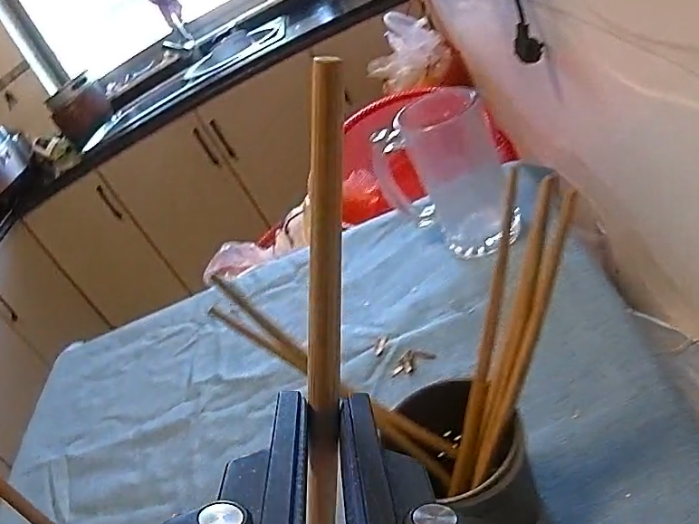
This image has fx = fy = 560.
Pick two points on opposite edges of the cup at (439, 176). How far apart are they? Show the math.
Physical size ≈ 16.5 cm
Edges: (417, 98), (463, 257)
Apparent size = √((463 - 417)² + (257 - 98)²) = 166 px
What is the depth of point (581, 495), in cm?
30.6
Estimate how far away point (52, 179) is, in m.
1.650
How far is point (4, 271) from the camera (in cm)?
152.4
